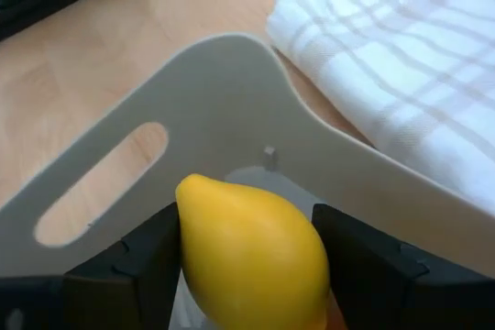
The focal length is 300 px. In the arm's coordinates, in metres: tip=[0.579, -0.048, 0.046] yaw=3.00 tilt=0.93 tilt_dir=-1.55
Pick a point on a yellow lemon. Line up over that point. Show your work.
Yellow lemon: pixel (247, 247)
Where the gripper would land: (254, 219)
Error right in the image ≈ 0.001 m
Error up in the image ≈ -0.019 m
Image right, in the arm's axes = (cos(yaw), sin(yaw)) = (cos(3.00), sin(3.00)) = (-0.990, 0.141)
Image up, in the arm's axes = (-sin(yaw), cos(yaw)) = (-0.141, -0.990)
Move = error right * image right + error up * image up = 0.001 * (-0.990, 0.141) + (-0.019) * (-0.141, -0.990) = (0.002, 0.019) m
New position = tip + move = (0.579, -0.048) + (0.002, 0.019) = (0.581, -0.029) m
Length of the move = sqrt(0.002^2 + 0.019^2) = 0.019 m
Lined up to begin with (within 0.02 m)? 0.019 < 0.02, so yes
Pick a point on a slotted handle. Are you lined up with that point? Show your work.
Slotted handle: pixel (101, 183)
Where the gripper would land: (254, 219)
Error right in the image ≈ -0.091 m
Error up in the image ≈ 0.041 m
Image right, in the arm's axes = (cos(yaw), sin(yaw)) = (cos(3.00), sin(3.00)) = (-0.990, 0.141)
Image up, in the arm's axes = (-sin(yaw), cos(yaw)) = (-0.141, -0.990)
Move = error right * image right + error up * image up = -0.091 * (-0.990, 0.141) + 0.041 * (-0.141, -0.990) = (0.084, -0.053) m
New position = tip + move = (0.579, -0.048) + (0.084, -0.053) = (0.663, -0.101) m
Length of the move = sqrt(0.084^2 + (-0.053)^2) = 0.099 m
Lined up (within 0.02 m)? 0.099 >= 0.02, so no
